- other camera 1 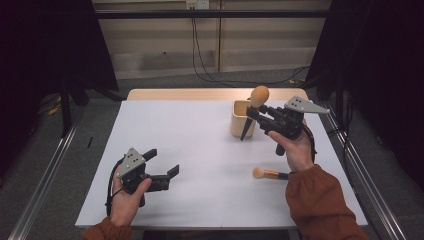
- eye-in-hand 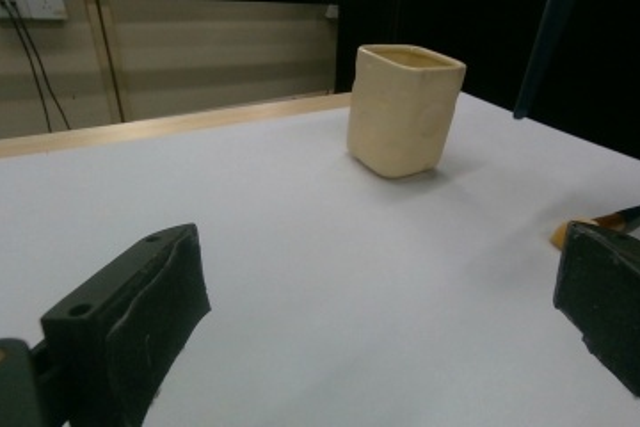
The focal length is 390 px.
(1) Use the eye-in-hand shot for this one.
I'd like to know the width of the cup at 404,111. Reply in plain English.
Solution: To fit around the cup at 404,111, the fingers should spread 3.8 inches.
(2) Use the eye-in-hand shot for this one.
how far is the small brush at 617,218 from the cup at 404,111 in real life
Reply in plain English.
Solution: The real-world distance between the cup at 404,111 and the small brush at 617,218 is approximately 8.4 inches.
